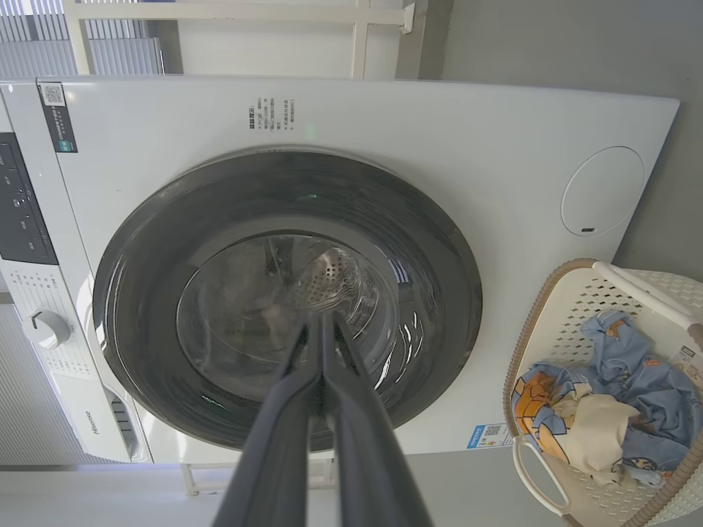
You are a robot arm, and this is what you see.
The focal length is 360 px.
The estimated depth of the door located at column 288, row 292 from the camera is 48.5 centimeters.
Depth-wise, point column 625, row 121 exceeds point column 163, row 222 by 7.9 centimeters.
Point column 614, row 131 is more remote from the camera than point column 63, row 150 by 8.3 centimeters.
distance from the door located at column 288, row 292 to point column 181, row 167 is roughly 21.4 centimeters
The range from the camera to point column 506, row 144 is 38.5 centimeters.
Point column 449, row 297 sits 41.7 centimeters from the camera.
Judging by eye, point column 181, row 167 is 34.4 centimeters from the camera.
A straight line from point column 506, row 144 to point column 625, row 121 would be 12.9 centimeters long.
